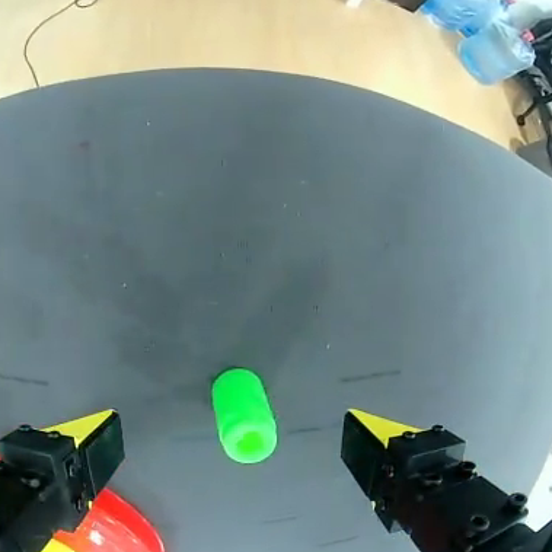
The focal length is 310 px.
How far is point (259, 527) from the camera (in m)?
0.186
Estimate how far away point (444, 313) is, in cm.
17.8
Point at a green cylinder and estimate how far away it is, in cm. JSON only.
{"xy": [246, 423], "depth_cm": 11.6}
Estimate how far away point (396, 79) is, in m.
0.164
